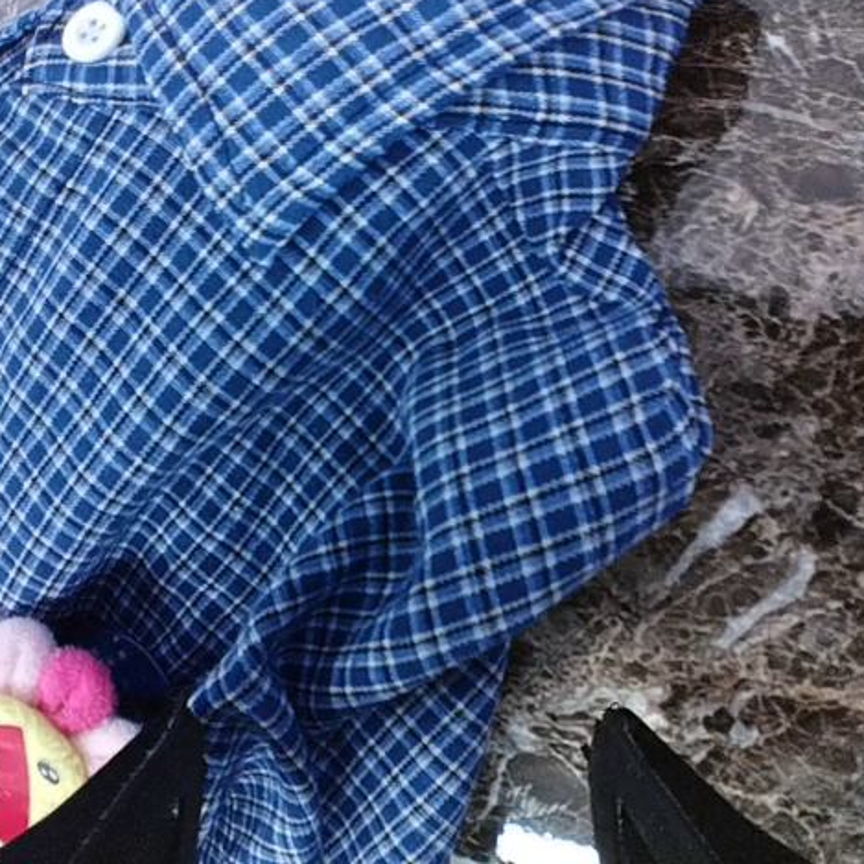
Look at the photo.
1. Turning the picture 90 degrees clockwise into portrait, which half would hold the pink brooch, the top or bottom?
Top.
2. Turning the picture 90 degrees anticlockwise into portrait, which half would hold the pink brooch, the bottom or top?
Bottom.
